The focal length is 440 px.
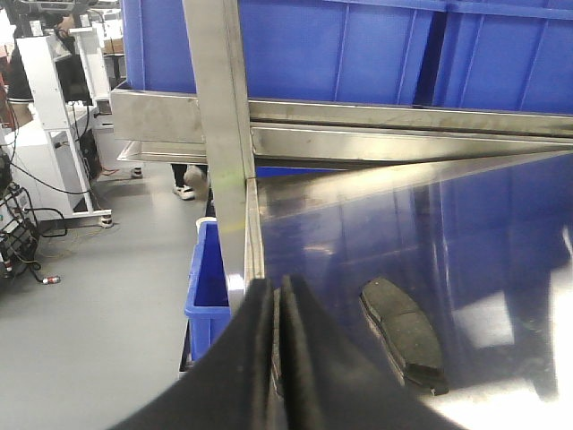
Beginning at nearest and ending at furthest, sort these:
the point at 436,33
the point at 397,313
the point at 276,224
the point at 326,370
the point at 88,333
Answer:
1. the point at 326,370
2. the point at 397,313
3. the point at 276,224
4. the point at 436,33
5. the point at 88,333

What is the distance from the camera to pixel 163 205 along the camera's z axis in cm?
243.9

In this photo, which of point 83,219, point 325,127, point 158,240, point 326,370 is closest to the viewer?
point 326,370

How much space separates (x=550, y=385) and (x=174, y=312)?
1467 mm

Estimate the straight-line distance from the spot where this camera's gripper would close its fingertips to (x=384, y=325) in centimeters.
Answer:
25.8

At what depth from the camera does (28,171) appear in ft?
6.858

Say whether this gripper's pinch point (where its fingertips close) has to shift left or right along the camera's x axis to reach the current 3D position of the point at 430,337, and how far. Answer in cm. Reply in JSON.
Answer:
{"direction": "right", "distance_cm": 11.5}

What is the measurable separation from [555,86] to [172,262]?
1584 mm

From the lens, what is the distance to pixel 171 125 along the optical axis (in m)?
0.635

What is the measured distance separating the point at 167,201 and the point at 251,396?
2.502 meters

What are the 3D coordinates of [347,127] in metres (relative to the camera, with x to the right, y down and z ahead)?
(0.104, -0.102, 0.640)

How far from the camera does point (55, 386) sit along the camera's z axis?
133.4 cm

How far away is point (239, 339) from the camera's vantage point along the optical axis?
0.086 metres

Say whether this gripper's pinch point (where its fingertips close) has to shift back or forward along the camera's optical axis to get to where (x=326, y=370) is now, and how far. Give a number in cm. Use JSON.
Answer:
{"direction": "back", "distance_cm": 4.4}

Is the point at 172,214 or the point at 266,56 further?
the point at 172,214

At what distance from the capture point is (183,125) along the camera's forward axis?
636 mm

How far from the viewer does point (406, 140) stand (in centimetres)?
63.0

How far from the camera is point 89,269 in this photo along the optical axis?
6.272ft

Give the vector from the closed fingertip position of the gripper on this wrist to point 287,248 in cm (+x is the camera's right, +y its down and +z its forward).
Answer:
(1.2, 2.3, 34.3)

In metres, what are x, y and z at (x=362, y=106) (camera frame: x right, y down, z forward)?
(0.125, -0.133, 0.643)

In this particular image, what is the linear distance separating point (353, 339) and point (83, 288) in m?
1.697

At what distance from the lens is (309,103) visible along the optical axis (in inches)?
24.93

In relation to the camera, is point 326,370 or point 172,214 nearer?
point 326,370

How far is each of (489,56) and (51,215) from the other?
2114mm

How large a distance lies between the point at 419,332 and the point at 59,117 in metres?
2.146

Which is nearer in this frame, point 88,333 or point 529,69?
point 529,69

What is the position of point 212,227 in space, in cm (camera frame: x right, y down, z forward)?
(-16.4, 7.8, 114.0)
